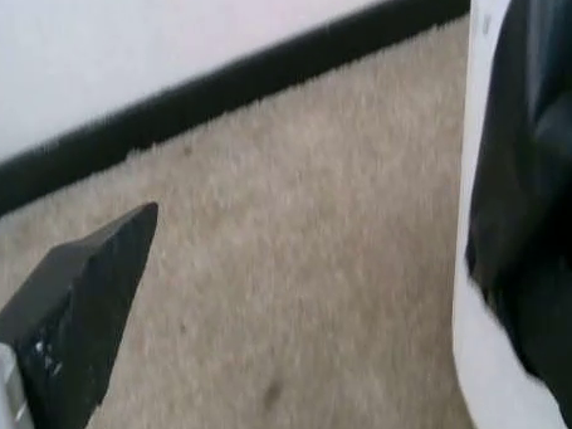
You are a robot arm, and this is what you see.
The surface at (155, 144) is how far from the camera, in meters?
about 0.522 m
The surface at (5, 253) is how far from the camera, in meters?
about 0.468 m
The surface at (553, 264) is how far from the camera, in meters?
about 0.093 m
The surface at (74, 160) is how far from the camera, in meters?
about 0.500 m
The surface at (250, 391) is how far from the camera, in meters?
about 0.326 m
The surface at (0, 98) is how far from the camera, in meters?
about 0.446 m
